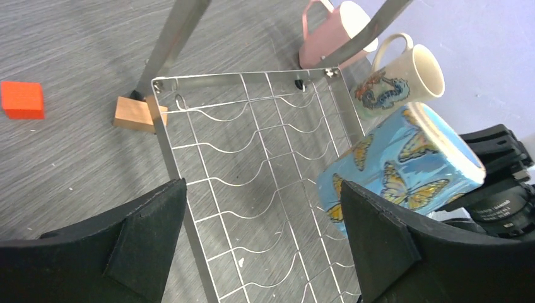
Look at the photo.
Question: Scanning the camera image from right to left, does the blue butterfly mug show up later than the gripper?
Answer: No.

Question: If a grasp were aimed at the exact centre of this view, on which side of the cup would the gripper close, right or left?
Answer: Left.

Question: Which thirds line would the blue butterfly mug have to cross the centre of the frame to reach: right or left?
Answer: Left.

Question: Should a hand pushing the cup toward the gripper rest on its right side, camera's view?
Answer: Yes.

Question: For a narrow frame that holds only half the photo, right or left, which half should go in so the red toy block near (23, 100) is excluded?
Answer: Right.

Question: Suppose the lens is sharp at the distance of the red toy block near (23, 100). Is the cup blurry from being behind the focus or in front of the focus?
Answer: Behind the focus.

